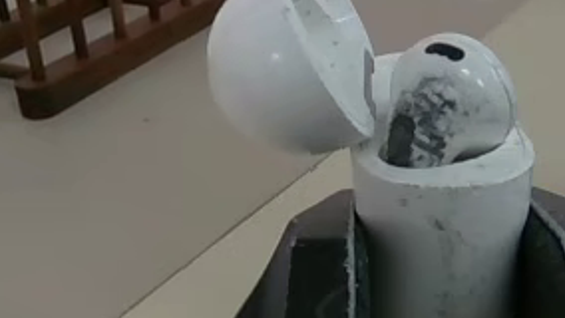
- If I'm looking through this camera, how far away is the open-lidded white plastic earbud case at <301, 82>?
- 3.1 inches.
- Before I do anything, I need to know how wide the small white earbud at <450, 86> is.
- 0.5 inches.
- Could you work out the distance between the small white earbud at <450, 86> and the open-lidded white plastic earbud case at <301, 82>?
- 0.6 inches.
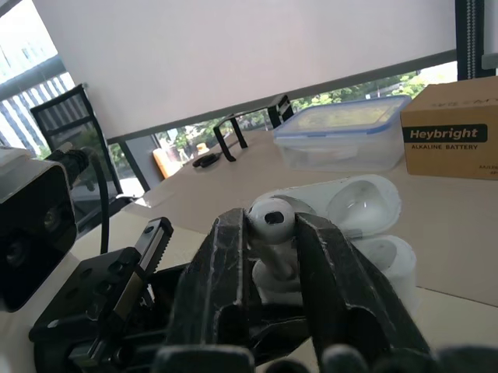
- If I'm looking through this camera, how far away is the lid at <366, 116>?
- 17.2 inches.
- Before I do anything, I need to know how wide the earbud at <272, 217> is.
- 0.6 inches.
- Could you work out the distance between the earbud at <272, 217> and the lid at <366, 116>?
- 15.5 inches.
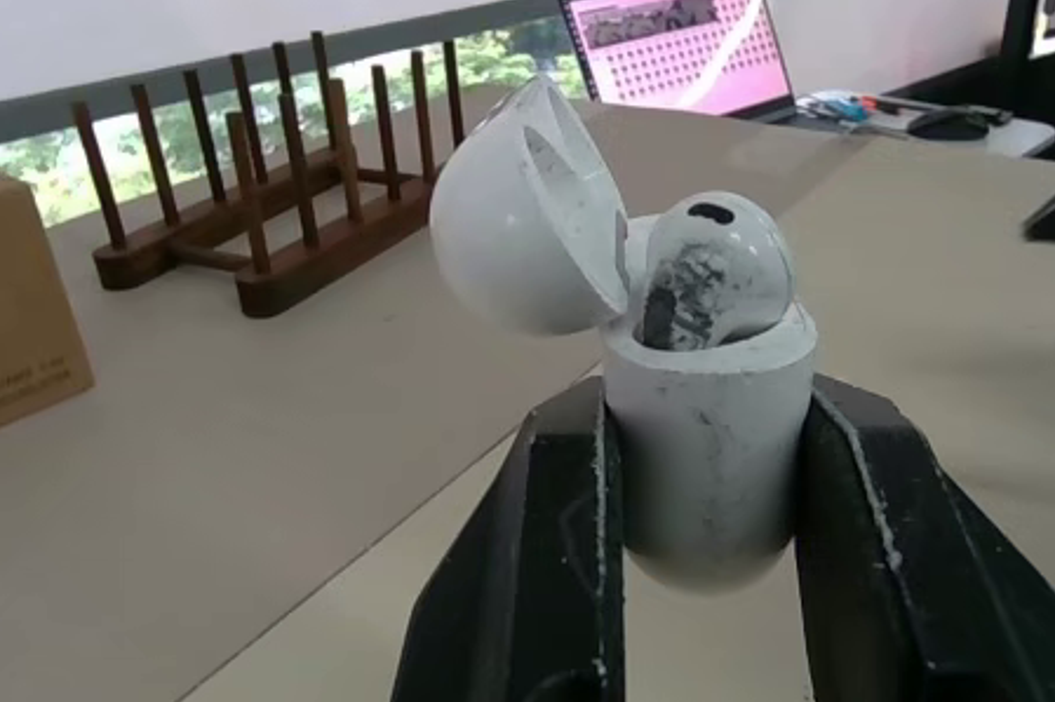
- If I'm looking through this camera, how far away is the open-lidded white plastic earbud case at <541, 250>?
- 3.1 inches.
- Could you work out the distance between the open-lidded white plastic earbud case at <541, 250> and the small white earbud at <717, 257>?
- 0.6 inches.
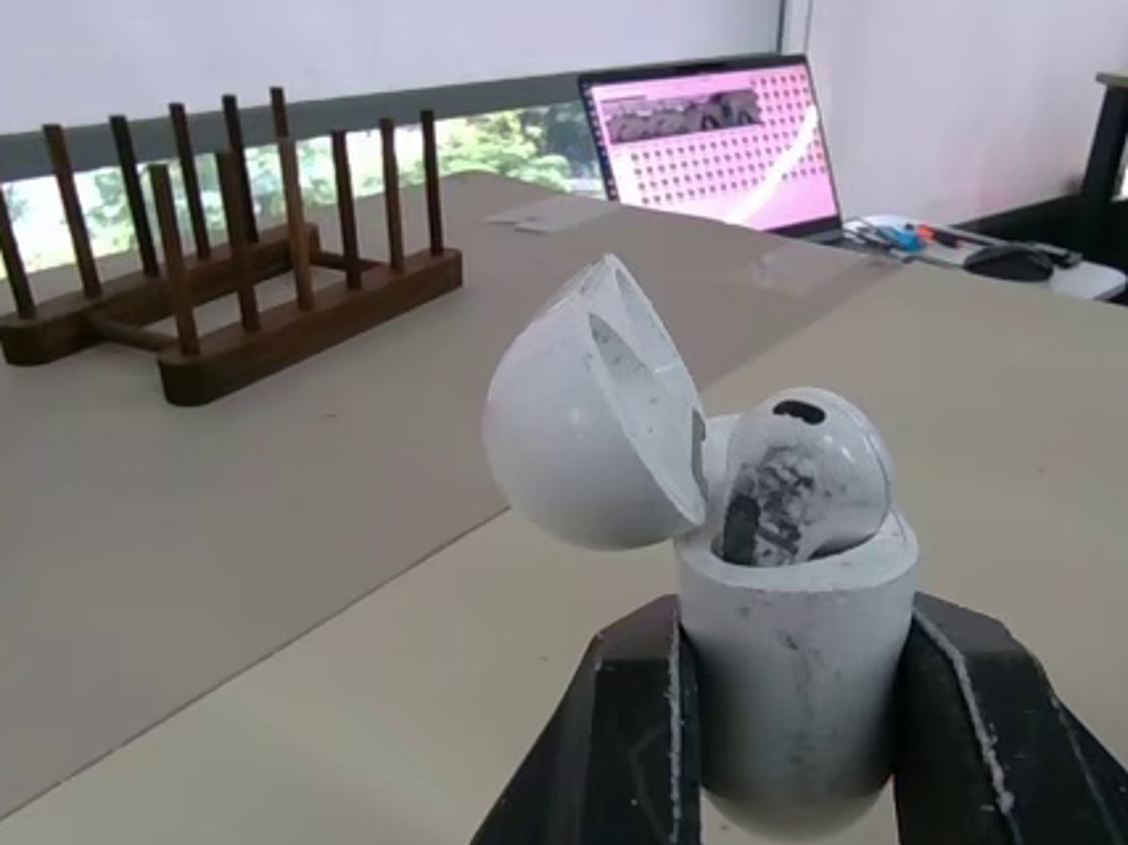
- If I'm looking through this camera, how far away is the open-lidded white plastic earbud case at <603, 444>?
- 2.9 inches.
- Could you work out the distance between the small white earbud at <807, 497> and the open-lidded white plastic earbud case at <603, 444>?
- 0.6 inches.
